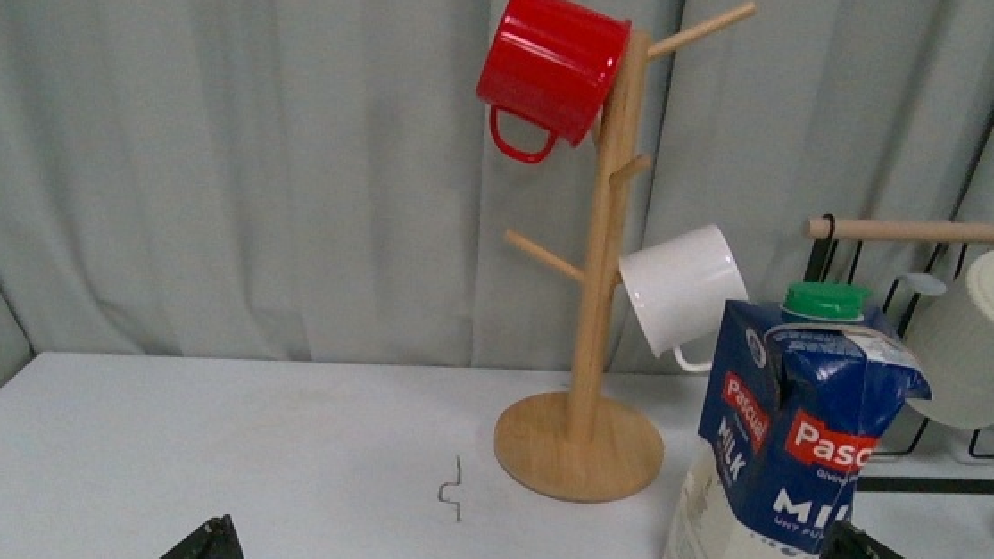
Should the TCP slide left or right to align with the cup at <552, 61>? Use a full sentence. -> The side of the gripper that the cup at <552, 61> is on is the right.
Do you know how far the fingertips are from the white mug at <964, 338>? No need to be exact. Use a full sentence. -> The gap from the gripper tips to the white mug at <964, 338> is around 45 centimeters.
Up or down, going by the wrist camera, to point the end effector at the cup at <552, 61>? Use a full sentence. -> To be aimed dead at the cup at <552, 61>, I should move in my camera view up.
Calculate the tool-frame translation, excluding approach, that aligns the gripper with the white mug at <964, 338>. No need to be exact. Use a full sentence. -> To center the white mug at <964, 338> on the tool axis, the gripper moves 30 centimeters to the right and 13 centimeters down.
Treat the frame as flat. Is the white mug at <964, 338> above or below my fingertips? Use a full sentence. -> The white mug at <964, 338> appears above the fingertips in the frame.
